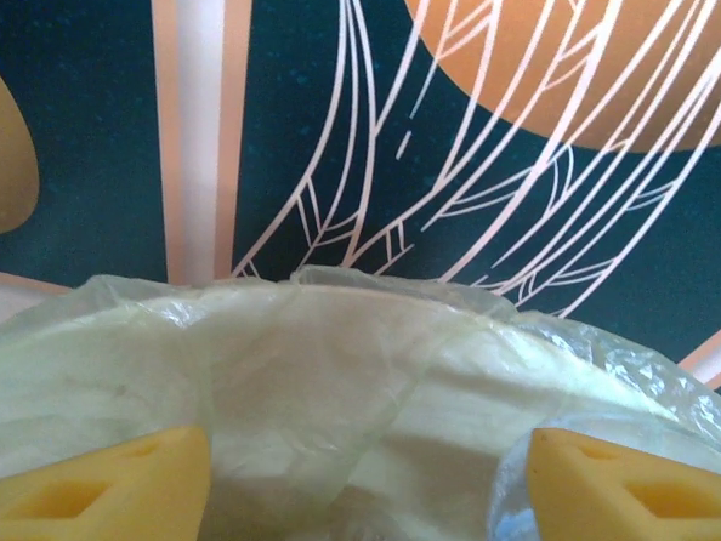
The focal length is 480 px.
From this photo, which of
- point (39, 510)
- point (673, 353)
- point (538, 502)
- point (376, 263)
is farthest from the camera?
point (673, 353)

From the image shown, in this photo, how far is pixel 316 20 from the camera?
199 millimetres

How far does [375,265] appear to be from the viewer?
29.0cm

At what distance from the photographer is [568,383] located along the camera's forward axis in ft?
0.452

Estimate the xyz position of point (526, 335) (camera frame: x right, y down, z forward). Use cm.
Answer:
(4.7, 1.8, 13.6)

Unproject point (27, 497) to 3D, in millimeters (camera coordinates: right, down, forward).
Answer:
(-46, 31, 65)

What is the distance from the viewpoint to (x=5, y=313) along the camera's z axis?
368 millimetres

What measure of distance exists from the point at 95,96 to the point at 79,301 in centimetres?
16.5

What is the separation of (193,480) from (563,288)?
25.5 cm

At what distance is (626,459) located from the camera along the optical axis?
3.01 inches

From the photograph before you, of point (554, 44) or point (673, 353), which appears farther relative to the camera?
point (673, 353)

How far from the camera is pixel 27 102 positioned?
238 millimetres

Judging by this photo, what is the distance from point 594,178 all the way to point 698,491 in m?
0.196

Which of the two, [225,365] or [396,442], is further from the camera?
[396,442]

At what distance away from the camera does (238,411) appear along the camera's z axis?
150 millimetres

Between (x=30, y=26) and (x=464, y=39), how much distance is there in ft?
0.624

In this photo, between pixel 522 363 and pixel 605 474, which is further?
pixel 522 363

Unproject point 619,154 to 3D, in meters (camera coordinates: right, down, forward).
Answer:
(0.123, -0.055, 0.227)

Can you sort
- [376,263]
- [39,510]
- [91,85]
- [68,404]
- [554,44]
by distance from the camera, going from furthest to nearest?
[376,263]
[91,85]
[554,44]
[68,404]
[39,510]

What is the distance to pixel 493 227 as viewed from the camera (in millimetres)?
263

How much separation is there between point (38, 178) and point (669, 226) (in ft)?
1.140

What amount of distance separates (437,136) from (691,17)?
0.107 m

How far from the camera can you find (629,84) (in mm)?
204
